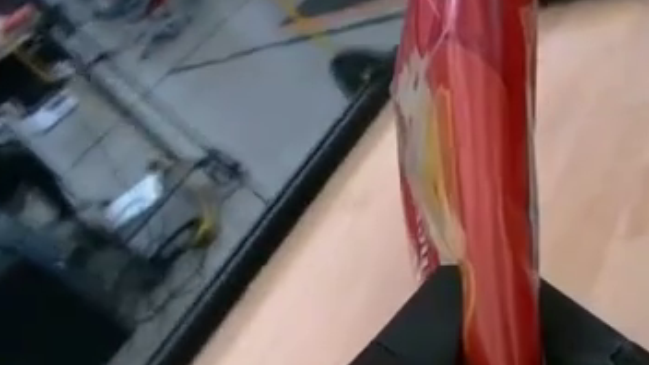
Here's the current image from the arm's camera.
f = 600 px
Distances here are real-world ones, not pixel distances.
Estimate the distance that separates the spot at pixel (x=214, y=347) and the spot at pixel (x=489, y=218).
Answer:
369 mm
In this picture, how far from the camera is the spot at pixel (x=214, y=347)?
Answer:
418 mm
For the spot at pixel (x=496, y=35) and the spot at pixel (x=72, y=45), whose distance to the camera is larger?
Answer:
the spot at pixel (x=72, y=45)
Is the distance from the camera to the spot at pixel (x=524, y=54) smaller than the distance from the camera to the spot at pixel (x=292, y=67)? Reply YES or NO.
Answer:
YES
Camera-to-spot at pixel (x=41, y=85) range?
Answer:
2630 mm
The spot at pixel (x=489, y=218) — depth?
Answer:
77 mm
Please compute the straight-line distance between the spot at pixel (x=496, y=35) and the spot at pixel (x=524, y=54).
Answer:
5 mm
